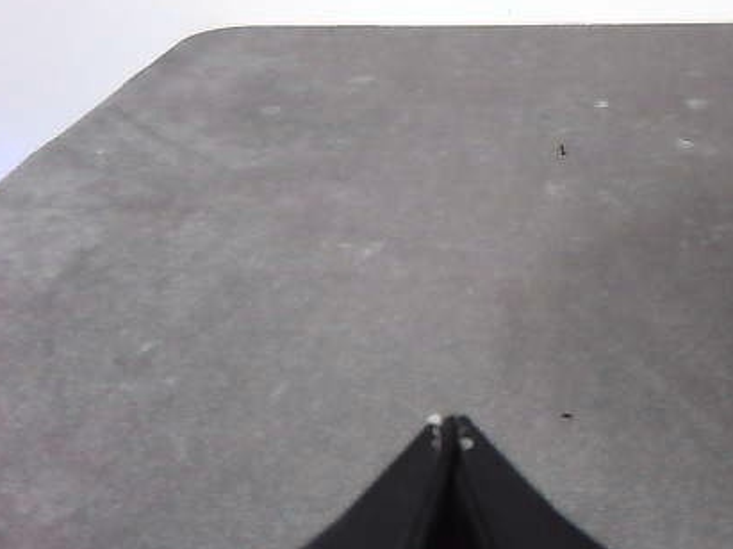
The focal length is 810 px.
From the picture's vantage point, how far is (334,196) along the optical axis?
18.56 inches

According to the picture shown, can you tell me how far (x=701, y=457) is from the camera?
275 millimetres

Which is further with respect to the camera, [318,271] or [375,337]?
[318,271]

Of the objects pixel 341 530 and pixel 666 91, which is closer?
pixel 341 530

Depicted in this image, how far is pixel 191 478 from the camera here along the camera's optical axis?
0.962ft

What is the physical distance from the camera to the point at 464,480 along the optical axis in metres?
0.105

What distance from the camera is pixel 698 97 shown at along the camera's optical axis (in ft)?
1.832

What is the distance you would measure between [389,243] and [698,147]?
0.215 m

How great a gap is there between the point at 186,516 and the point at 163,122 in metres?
0.379

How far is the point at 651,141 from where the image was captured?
0.502m

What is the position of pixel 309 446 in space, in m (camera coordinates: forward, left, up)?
(0.301, 0.021, -0.063)

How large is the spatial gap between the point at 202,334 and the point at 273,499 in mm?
109

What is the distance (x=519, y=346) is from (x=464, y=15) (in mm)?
486

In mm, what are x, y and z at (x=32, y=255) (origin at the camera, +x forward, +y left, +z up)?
(445, 172, 10)

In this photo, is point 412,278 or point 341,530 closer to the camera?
point 341,530

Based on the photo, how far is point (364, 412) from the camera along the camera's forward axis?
0.313 meters

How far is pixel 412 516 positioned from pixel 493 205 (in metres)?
0.363

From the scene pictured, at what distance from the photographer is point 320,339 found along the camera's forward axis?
35.5cm

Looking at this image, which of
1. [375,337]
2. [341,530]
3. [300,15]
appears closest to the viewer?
[341,530]

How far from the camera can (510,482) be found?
4.09 inches

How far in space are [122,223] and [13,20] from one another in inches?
17.67

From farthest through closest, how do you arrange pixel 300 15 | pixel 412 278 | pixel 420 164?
pixel 300 15, pixel 420 164, pixel 412 278

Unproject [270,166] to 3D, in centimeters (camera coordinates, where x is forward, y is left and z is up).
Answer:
(51.6, 6.0, 6.8)
